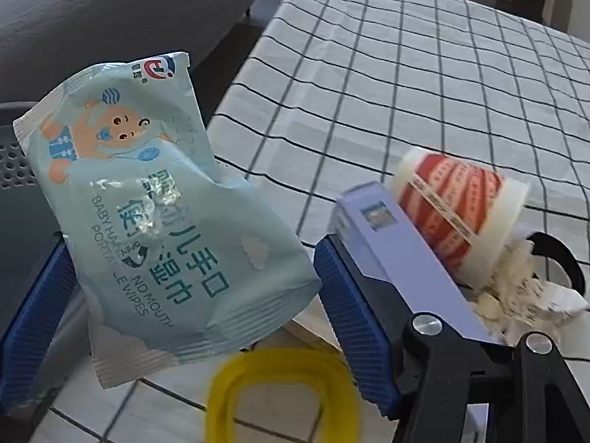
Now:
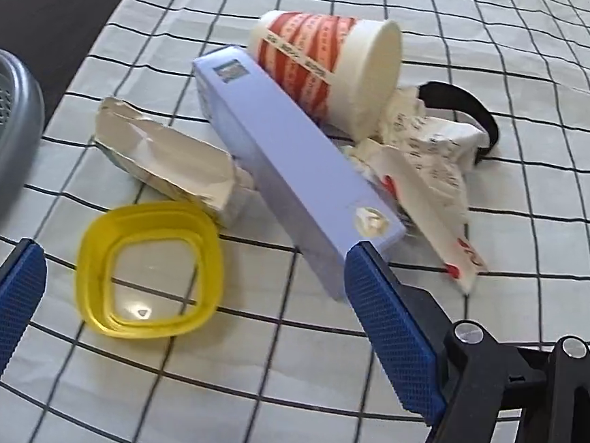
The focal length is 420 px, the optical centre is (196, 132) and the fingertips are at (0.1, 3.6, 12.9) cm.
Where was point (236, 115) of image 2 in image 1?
[382, 264]
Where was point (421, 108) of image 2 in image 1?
[532, 264]
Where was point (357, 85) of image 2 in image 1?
[498, 252]
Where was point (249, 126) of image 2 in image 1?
[394, 279]
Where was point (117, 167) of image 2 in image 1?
[242, 297]
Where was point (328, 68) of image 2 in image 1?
[473, 229]
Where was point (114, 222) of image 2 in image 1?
[243, 364]
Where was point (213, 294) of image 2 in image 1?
[346, 441]
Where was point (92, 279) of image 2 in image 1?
[217, 419]
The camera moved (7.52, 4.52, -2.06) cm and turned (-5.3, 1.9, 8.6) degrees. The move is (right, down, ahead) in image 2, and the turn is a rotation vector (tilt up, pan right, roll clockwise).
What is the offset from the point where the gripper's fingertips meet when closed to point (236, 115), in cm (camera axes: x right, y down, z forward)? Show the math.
Match in image 1: (382, 264)
Lens distortion: too large to triangulate
Depth: about 21.1 cm
Right of the camera = (x - centre x) * depth / focal length = (236 - 196) * 21.1 / 420 = 2.0 cm
Down from the camera = (y - centre y) * depth / focal length = (115 - 132) * 21.1 / 420 = -0.9 cm
Offset = (right, down, depth) - fingertips = (2.0, -0.9, 21.1) - (0.1, 3.6, 12.9) = (1.9, -4.5, 8.2) cm
Would the fingertips close on that exact spot? no
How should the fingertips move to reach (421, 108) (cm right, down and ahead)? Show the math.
Match in image 1: (532, 264)
Lens distortion: too large to triangulate
Depth: about 20.9 cm
Right of the camera: about 12.5 cm
Down from the camera: about -1.4 cm
Offset = (right, down, depth) - fingertips = (12.5, -1.4, 20.9) - (0.1, 3.6, 12.9) = (12.4, -5.0, 8.0) cm
Would the fingertips close on that exact spot? no
